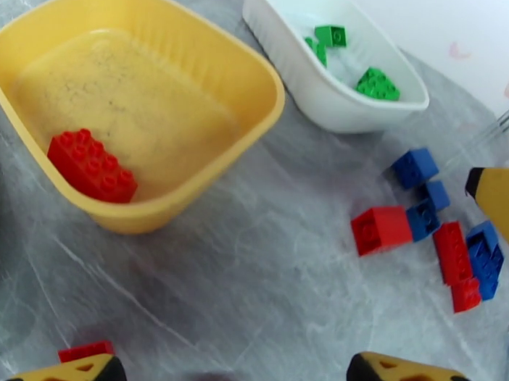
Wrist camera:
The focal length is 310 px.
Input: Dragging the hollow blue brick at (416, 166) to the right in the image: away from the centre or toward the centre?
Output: away from the centre
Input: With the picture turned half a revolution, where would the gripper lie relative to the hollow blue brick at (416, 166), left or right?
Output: right
